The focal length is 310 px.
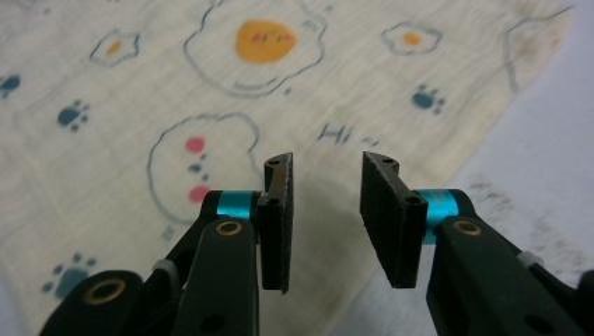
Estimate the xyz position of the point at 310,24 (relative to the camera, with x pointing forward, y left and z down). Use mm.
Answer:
(176, -8, -83)

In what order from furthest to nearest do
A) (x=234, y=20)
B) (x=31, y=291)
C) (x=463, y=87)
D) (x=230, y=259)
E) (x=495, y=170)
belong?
(x=234, y=20), (x=463, y=87), (x=495, y=170), (x=31, y=291), (x=230, y=259)

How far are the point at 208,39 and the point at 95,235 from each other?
116mm

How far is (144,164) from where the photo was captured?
13.2 cm

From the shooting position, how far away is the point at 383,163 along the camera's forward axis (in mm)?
92

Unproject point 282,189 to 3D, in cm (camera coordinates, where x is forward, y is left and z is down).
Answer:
(7.9, 0.4, 0.6)

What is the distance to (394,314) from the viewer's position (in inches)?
4.04

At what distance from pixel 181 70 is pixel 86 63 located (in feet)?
0.175

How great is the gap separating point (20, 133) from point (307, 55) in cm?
14.4

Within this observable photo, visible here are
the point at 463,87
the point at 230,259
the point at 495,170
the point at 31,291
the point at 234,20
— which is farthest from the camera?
the point at 234,20

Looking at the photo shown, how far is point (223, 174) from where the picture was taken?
129 millimetres

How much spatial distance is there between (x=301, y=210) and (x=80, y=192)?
0.303 feet

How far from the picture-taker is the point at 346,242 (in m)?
0.115

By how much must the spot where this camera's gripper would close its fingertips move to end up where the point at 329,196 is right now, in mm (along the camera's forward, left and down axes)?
(11, -5, 5)

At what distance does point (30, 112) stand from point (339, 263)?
0.530 feet

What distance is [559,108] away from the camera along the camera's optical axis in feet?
0.475

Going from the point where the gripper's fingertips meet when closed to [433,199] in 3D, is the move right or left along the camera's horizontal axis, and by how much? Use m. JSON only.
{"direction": "right", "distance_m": 0.026}

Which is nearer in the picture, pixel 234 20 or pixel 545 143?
pixel 545 143

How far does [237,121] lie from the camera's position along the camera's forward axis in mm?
143

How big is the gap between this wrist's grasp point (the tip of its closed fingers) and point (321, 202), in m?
0.013

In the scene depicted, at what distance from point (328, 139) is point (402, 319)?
76mm

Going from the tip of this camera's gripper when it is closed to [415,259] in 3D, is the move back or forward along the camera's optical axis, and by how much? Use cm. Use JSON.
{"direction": "back", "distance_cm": 3.9}

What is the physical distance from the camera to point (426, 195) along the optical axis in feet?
0.255

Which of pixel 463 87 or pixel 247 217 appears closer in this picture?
pixel 247 217

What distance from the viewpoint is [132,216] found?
120 millimetres

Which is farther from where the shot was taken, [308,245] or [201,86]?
[201,86]

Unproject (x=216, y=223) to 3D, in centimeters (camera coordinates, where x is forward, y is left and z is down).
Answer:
(7.1, 1.9, 1.3)
